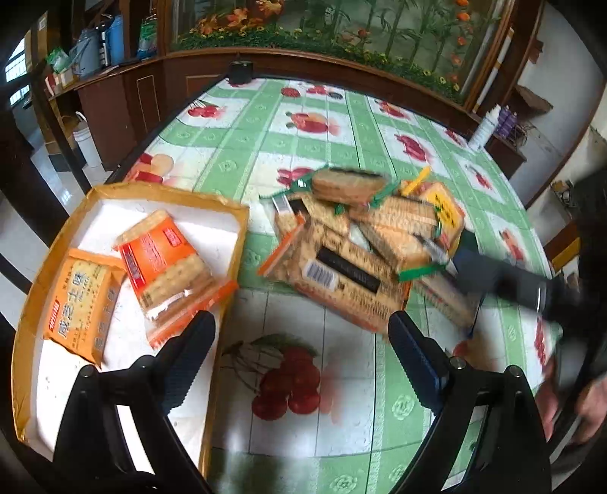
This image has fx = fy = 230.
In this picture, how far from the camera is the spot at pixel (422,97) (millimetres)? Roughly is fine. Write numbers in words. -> nine hundred fifty-one millimetres
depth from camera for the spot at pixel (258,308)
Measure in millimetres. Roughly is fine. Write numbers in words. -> one hundred eighty-three millimetres
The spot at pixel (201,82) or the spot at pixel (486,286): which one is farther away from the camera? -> the spot at pixel (201,82)
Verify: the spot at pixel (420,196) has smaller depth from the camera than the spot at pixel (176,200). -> no
